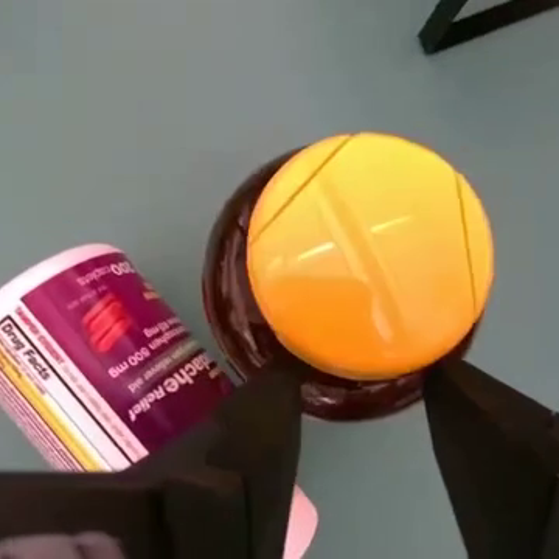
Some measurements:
In the gripper's frame, what is the left/right and up/down move toward the purple label at (93, 373)? Give it in centimeters. Answer in a sentence. -> 7.8 cm to the left and 2.5 cm down should do it.
How far to go forward till I'm level with the purple label at (93, 373)? Give it in centimeters. Tell me briefly. -> Around 3.8 cm to go.
From the wrist camera view, how far is the yellow cap at (368, 255) from the fingertips? Give it in centimeters. Answer in a sentence. -> I'd put it at 3.3 cm.
